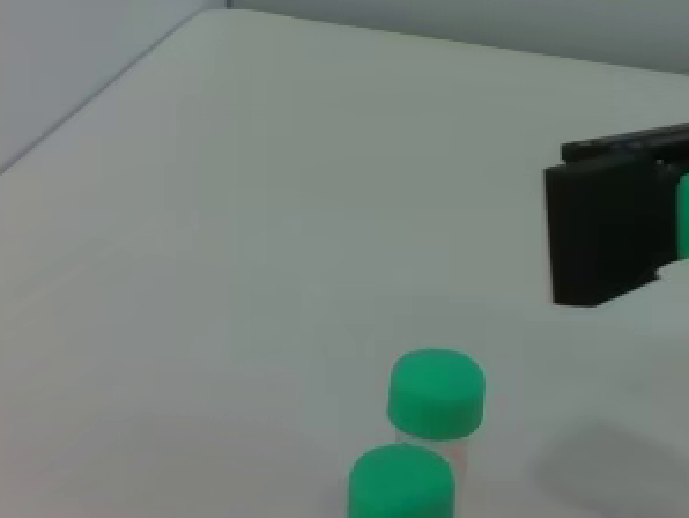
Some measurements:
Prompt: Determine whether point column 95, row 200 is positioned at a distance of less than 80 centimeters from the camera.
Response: yes

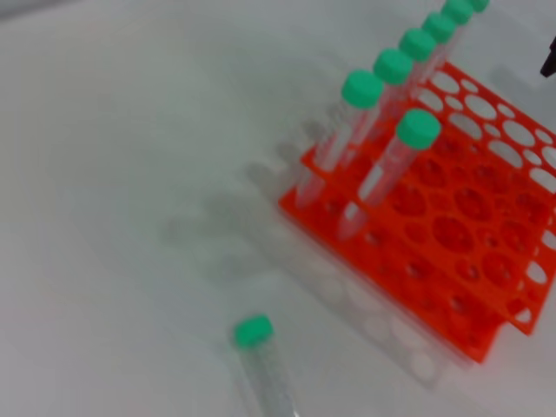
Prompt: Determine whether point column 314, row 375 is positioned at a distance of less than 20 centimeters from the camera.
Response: no

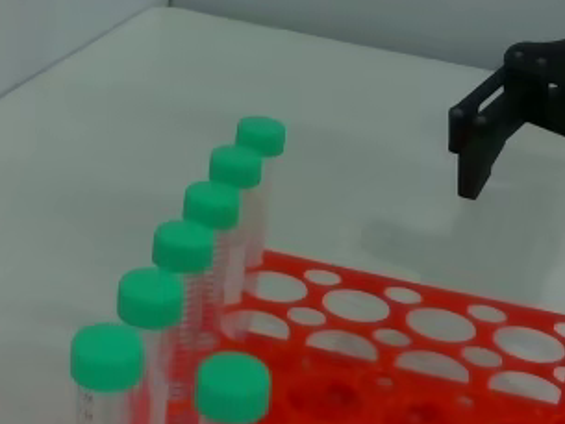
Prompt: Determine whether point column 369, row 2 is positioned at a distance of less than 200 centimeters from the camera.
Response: yes

